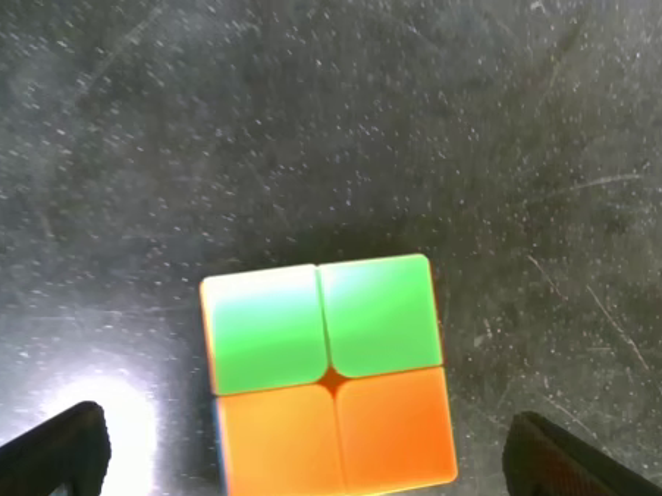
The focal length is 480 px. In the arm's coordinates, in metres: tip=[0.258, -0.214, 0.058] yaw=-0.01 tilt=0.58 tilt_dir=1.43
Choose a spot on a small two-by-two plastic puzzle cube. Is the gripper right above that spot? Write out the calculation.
Small two-by-two plastic puzzle cube: pixel (328, 385)
Where the gripper would land: (307, 414)
Gap right in the picture ~ 0.004 m
Gap up in the picture ~ 0.006 m
Picture right, in the arm's axes = (cos(yaw), sin(yaw)) = (cos(-0.01), sin(-0.01)) = (1.000, -0.010)
Picture up, in the arm's axes = (-sin(yaw), cos(yaw)) = (0.010, 1.000)
Move = gap right * picture right + gap up * picture up = 0.004 * (1.000, -0.010) + 0.006 * (0.010, 1.000) = (0.004, 0.006) m
New position = tip + move = (0.258, -0.214) + (0.004, 0.006) = (0.262, -0.208) m
Length of the move = sqrt(0.004**2 + 0.006**2) = 0.007 m
Lined up (within 0.02 m)? 0.007 < 0.02, so yes
